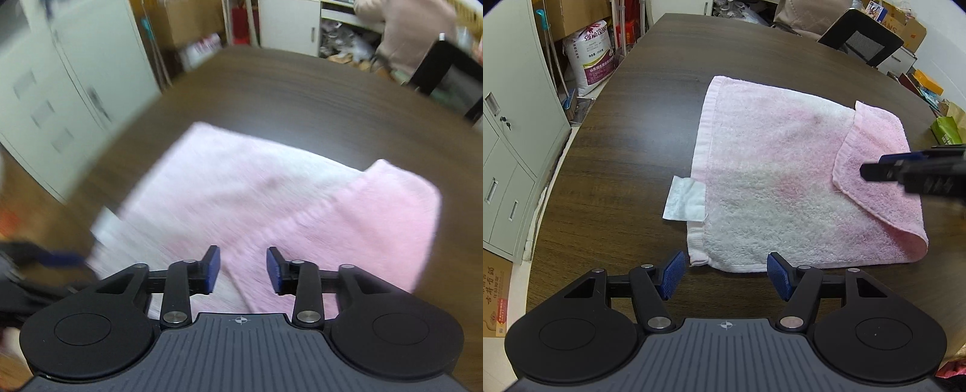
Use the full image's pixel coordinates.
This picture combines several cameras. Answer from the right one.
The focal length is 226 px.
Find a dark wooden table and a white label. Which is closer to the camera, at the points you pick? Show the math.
Dark wooden table: at (652, 121), depth ≈ 22.6 cm
White label: at (685, 201), depth ≈ 18.4 cm
Comparison: 18.4 < 22.6
Closer to the camera: white label
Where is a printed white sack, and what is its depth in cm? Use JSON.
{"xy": [591, 57], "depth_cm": 99.6}
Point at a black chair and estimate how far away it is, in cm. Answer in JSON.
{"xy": [863, 39], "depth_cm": 65.7}
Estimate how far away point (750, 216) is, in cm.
19.2
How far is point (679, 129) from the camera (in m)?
0.226
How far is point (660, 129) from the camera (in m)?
0.222
